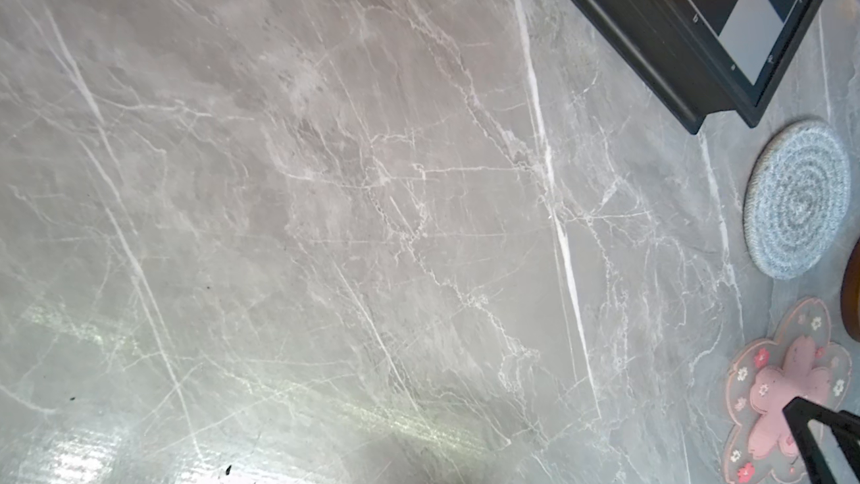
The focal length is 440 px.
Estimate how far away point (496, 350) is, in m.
0.257
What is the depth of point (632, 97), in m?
0.260
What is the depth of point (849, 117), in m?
0.333
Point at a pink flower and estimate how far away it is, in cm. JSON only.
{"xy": [803, 380], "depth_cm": 36.6}
